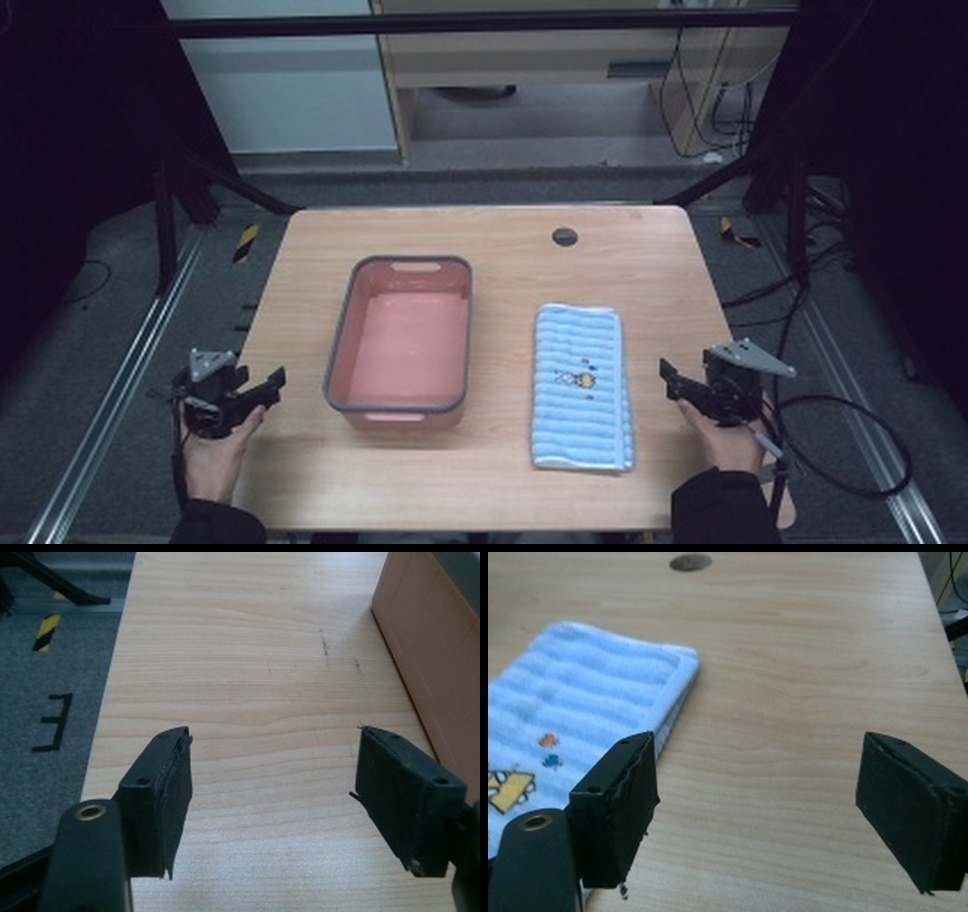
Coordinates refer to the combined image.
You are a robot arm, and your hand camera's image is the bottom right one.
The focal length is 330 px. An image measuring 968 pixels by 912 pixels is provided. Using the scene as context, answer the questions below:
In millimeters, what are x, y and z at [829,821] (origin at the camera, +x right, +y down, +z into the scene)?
(52, 45, 165)

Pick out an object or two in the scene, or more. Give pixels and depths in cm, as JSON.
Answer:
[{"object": "towel", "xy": [554, 717], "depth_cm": 19.9}]

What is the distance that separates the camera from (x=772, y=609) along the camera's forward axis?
0.30 m

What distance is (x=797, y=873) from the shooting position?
0.492 ft

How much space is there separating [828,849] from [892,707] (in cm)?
11.0

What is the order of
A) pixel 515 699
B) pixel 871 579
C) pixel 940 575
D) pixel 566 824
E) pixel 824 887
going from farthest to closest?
pixel 940 575
pixel 871 579
pixel 515 699
pixel 824 887
pixel 566 824

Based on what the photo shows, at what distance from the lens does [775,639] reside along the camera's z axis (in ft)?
0.88

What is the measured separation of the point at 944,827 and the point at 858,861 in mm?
98

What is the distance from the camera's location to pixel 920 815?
7.1 cm

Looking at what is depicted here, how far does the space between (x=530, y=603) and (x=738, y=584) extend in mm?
213

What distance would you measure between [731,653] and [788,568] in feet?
0.51

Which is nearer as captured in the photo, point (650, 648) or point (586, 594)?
point (650, 648)

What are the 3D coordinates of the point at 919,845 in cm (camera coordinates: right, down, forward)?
(4.2, 2.5, 7.1)

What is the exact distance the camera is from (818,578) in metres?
0.33

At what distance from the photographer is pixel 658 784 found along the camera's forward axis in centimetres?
18.5

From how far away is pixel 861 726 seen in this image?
0.20m

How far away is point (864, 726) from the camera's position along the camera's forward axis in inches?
8.02

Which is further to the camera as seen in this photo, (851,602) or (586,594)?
(586,594)
